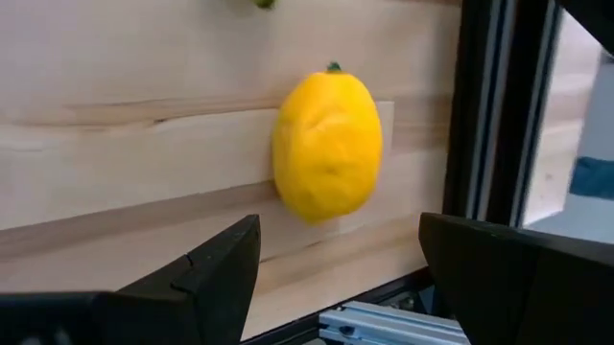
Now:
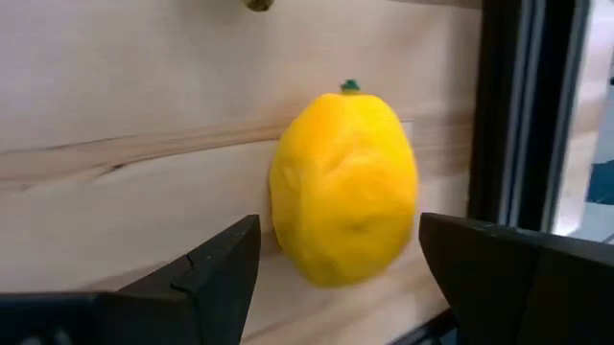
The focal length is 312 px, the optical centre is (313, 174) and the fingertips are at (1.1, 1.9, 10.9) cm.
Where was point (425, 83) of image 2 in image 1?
[410, 71]
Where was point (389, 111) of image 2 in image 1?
[362, 87]
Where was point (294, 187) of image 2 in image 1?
[286, 141]
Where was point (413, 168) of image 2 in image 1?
[380, 130]
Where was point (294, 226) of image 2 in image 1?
[285, 169]
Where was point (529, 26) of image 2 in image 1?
[499, 23]
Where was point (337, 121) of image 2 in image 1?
[319, 92]
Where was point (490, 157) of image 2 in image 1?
[462, 135]
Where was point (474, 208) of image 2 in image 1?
[449, 181]
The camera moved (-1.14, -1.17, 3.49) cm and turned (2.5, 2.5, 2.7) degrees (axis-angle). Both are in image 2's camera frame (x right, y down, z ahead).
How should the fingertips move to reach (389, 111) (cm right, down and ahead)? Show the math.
In image 1: (362, 87)
Lens distortion: small
With the camera's turn undone = (362, 87) rotated by (-2.5, -2.5, -2.7) degrees = (344, 100)
Shift in x = 344 - 389 = -45 px
Pixels from centre = 344 - 313 = 31 px
Depth = (focal length * move right - pixels from centre * move ahead) / shift = (312 * (-1.14) - 31 * 3.49) / (-45) = (-355.68 - 108.19) / (-45) = -463.87 / (-45) = 10.3 cm
Right of the camera = (x - centre x) * depth / focal length = (389 - 313) * 10.3 / 312 = 2.5 cm
Down from the camera = (y - centre y) * depth / focal length = (111 - 174) * 10.3 / 312 = -2.1 cm
From the fingertips = (right, down, depth) - fingertips = (2.5, -2.1, 10.3) - (1.1, 1.9, 10.9) = (1.4, -4.0, -0.6) cm
Between the fingers? no
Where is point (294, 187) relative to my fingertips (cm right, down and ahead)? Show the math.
In image 1: (286, 141)
Lens distortion: small
With the camera's turn undone = (286, 141) rotated by (-2.5, -2.5, -2.7) degrees = (271, 156)
Shift in y = 156 - 187 = -31 px
Pixels from centre = 156 - 174 = -18 px
Depth = (focal length * move down - pixels from centre * move ahead) / shift = (312 * (-1.17) - (-18) * 3.49) / (-31) = (-365.04 - (-62.82)) / (-31) = -302.22 / (-31) = 9.7 cm
Right of the camera = (x - centre x) * depth / focal length = (294 - 313) * 9.7 / 312 = -0.6 cm
Down from the camera = (y - centre y) * depth / focal length = (187 - 174) * 9.7 / 312 = 0.4 cm
From the fingertips = (right, down, depth) - fingertips = (-0.6, 0.4, 9.7) - (1.1, 1.9, 10.9) = (-1.7, -1.5, -1.2) cm
Between the fingers? maybe
